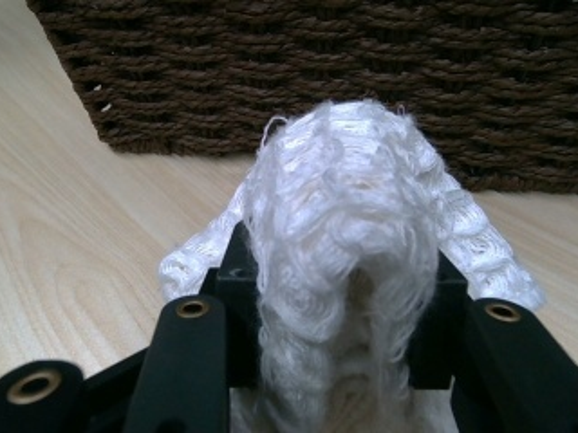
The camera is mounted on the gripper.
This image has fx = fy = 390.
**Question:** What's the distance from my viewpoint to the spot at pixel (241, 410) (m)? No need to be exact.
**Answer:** Approx. 0.08 meters

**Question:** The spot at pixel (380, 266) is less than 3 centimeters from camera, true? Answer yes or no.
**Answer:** No

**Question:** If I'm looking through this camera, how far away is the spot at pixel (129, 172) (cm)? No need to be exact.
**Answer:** Approx. 20 centimeters

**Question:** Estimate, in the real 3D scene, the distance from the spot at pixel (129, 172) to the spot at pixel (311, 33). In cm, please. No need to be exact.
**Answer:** Approx. 11 centimeters

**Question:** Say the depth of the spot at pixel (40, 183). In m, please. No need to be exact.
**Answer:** Approx. 0.20 meters

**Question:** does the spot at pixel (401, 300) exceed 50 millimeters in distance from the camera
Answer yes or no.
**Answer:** Yes

